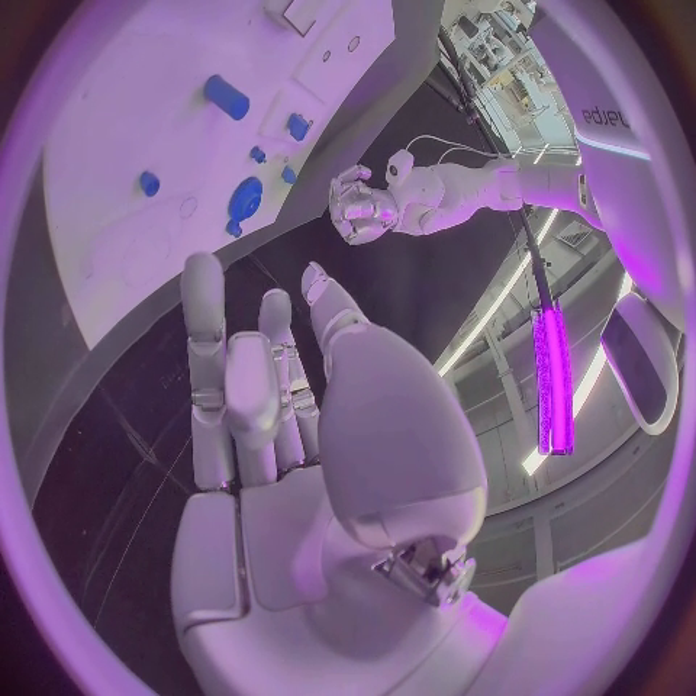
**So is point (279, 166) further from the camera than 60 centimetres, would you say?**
No

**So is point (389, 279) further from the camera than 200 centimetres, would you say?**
No

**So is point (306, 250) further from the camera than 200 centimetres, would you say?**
No

